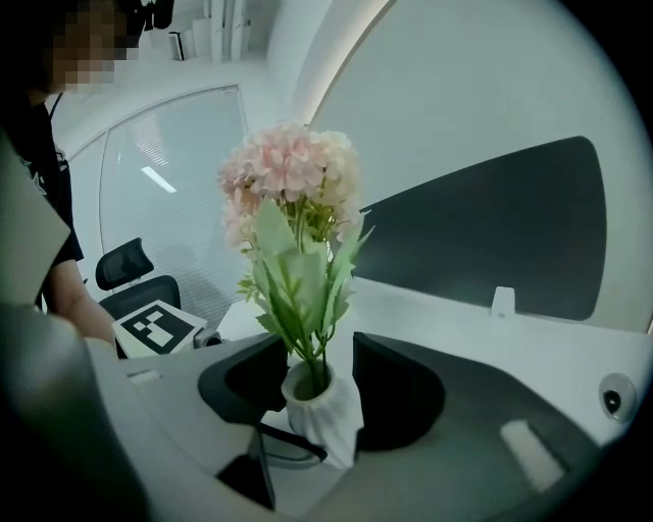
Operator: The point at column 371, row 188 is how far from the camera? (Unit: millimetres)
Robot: 574 mm.
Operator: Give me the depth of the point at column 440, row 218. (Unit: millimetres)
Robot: 241 mm.
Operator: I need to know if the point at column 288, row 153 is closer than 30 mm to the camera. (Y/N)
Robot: N.
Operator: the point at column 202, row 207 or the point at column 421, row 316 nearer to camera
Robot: The point at column 421, row 316.
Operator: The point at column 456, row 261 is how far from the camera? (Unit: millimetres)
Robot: 236 mm.
